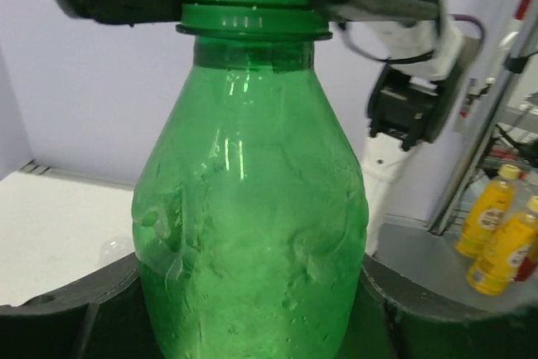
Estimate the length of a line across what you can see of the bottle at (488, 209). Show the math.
True span ≈ 21.3 cm
Opposite edges: (463, 254), (513, 166)
Span in pixels = √((513 - 463)² + (254 - 166)²) = 101 px
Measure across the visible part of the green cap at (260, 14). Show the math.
True span ≈ 2.7 cm
Opposite edges: (182, 14), (318, 14)
Span in pixels = 318 - 182 = 136 px
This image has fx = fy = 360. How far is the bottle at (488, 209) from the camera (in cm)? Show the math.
Distance from the camera = focal length × true span / span in pixels = 360 × 21.3 / 101 = 75.9 cm
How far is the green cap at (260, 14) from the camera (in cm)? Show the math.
Distance from the camera = focal length × true span / span in pixels = 360 × 2.7 / 136 = 7.1 cm
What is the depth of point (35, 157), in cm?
93.5
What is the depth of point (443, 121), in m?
0.439
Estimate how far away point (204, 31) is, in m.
0.069
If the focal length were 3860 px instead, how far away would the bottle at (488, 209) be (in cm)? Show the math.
Distance from the camera = focal length × true span / span in pixels = 3860 × 21.3 / 101 = 814.0 cm
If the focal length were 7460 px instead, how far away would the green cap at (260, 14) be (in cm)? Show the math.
Distance from the camera = focal length × true span / span in pixels = 7460 × 2.7 / 136 = 148.1 cm
